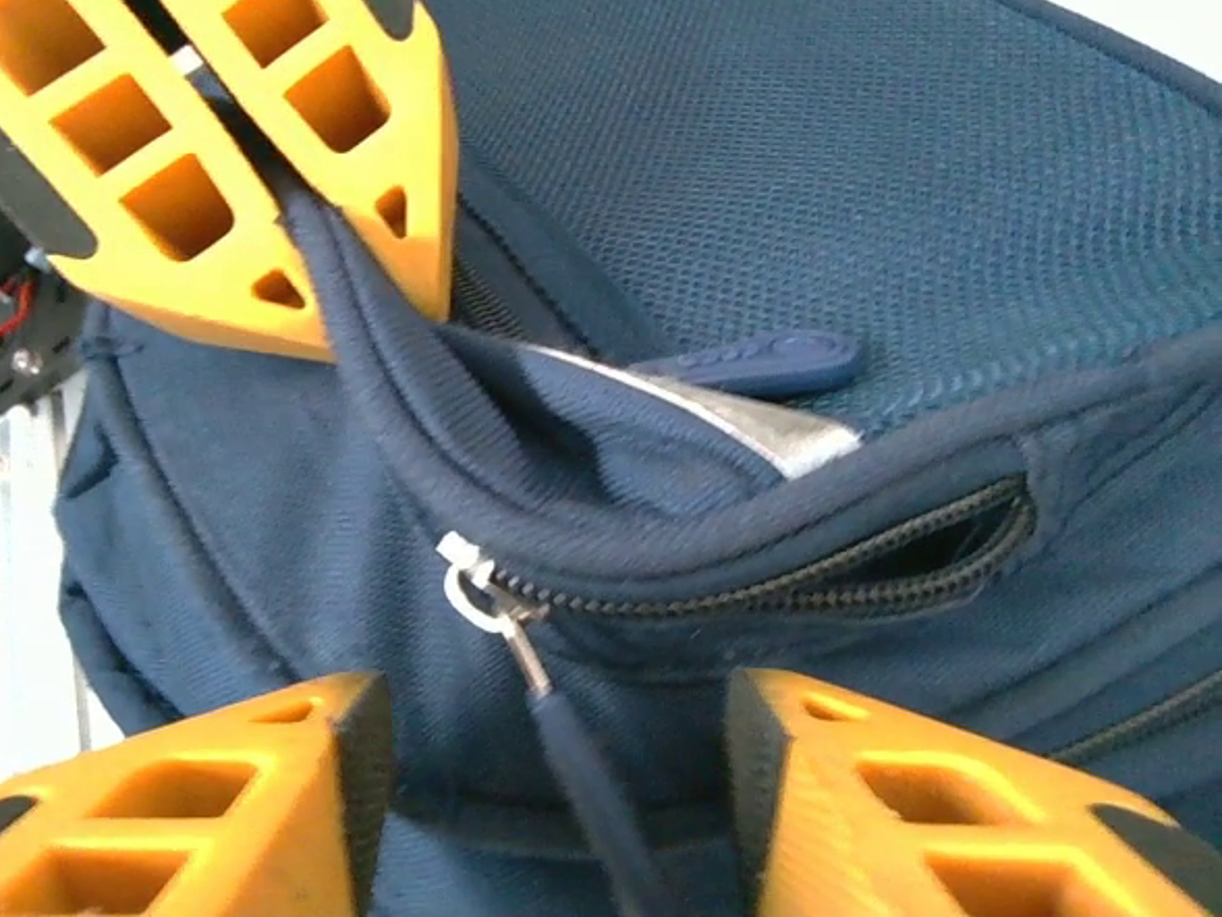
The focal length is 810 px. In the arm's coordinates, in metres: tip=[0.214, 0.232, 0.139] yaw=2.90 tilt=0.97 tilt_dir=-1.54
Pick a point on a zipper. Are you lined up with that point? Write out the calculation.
Zipper: pixel (828, 554)
Going straight down, the gripper lands at: (570, 725)
Error right in the picture: about 0.031 m
Error up in the picture: about 0.017 m
Picture right, in the arm's axes = (cos(yaw), sin(yaw)) = (cos(2.90), sin(2.90)) = (-0.971, 0.239)
Picture up, in the arm's axes = (-sin(yaw), cos(yaw)) = (-0.239, -0.971)
Move = error right * picture right + error up * picture up = 0.031 * (-0.971, 0.239) + 0.017 * (-0.239, -0.971) = (-0.034, -0.009) m
Goal = tip + move = (0.214, 0.232) + (-0.034, -0.009) = (0.180, 0.223) m
Distance to move = sqrt((-0.034)^2 + (-0.009)^2) = 0.035 m
Lined up (within 0.02 m)? 0.035 >= 0.02, so no
